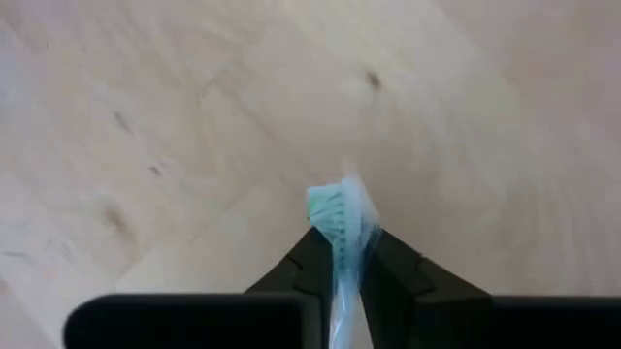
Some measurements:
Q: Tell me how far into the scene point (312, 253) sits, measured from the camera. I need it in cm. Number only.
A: 8
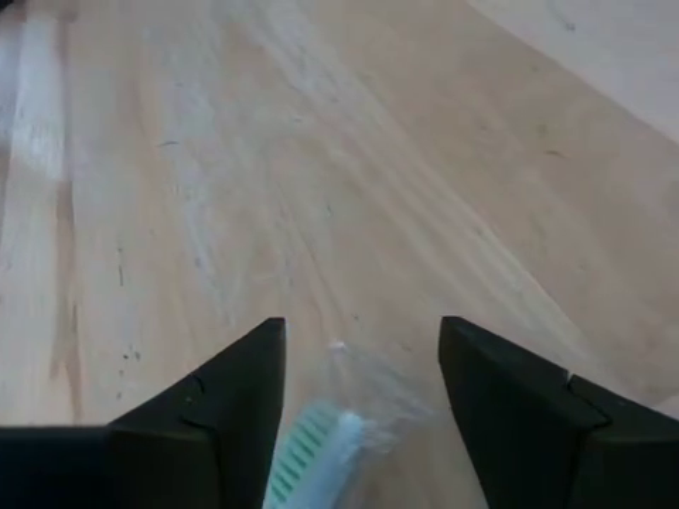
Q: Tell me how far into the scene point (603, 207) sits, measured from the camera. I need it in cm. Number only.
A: 10
